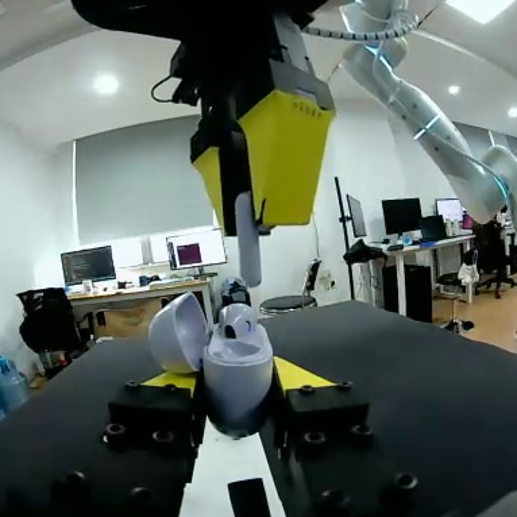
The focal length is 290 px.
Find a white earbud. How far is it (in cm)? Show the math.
Position in the image: (247, 249)
Endpoints: (243, 192), (252, 286)
Apparent size = √((252 − 243)² + (286 − 192)²) = 94 px
Physical size ≈ 3.1 cm
Distance from the camera = focal length × physical size / apparent size = 290 × 3.1 / 94 = 9.6 cm
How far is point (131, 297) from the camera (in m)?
2.11
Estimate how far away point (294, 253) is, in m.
2.93
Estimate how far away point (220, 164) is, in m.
0.10
